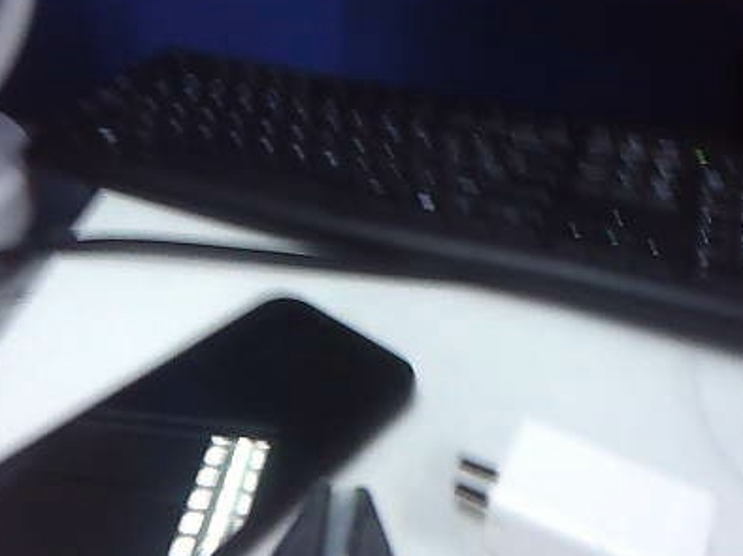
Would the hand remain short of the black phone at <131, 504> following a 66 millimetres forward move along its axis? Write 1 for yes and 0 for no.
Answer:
1
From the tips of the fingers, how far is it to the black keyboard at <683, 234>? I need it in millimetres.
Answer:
Around 357 millimetres, I'd say.
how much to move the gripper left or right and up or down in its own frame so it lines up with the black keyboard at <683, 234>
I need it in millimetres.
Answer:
Shift 134 millimetres right and 160 millimetres down.
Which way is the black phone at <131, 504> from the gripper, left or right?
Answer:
Hmm, left.
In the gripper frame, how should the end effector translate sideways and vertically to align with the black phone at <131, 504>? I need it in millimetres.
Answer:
It's 87 millimetres left and 154 millimetres down in the gripper's frame.
